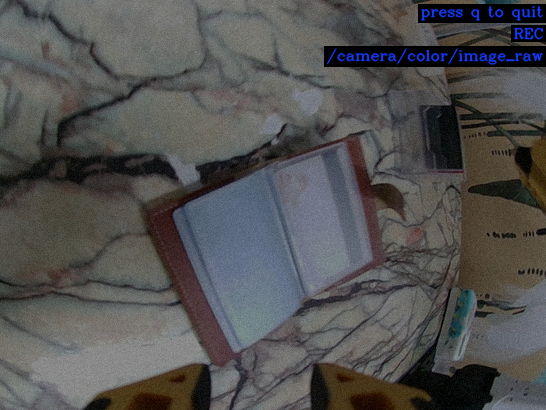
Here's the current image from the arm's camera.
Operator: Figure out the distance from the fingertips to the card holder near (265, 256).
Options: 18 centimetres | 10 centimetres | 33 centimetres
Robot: 10 centimetres
